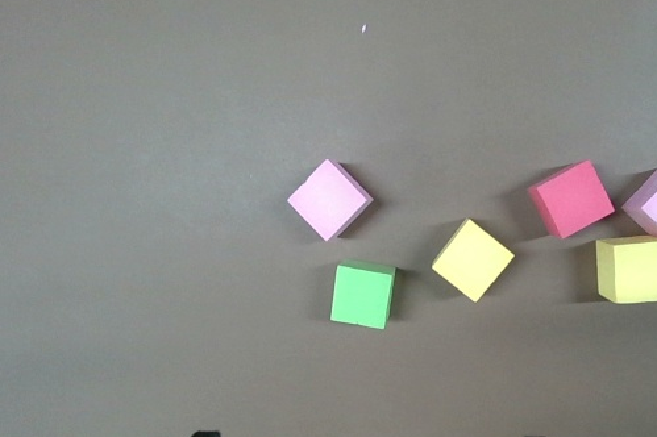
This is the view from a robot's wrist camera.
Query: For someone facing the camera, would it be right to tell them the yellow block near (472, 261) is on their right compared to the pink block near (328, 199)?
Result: No.
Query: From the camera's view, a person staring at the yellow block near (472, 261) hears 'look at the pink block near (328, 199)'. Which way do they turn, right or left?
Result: Left.
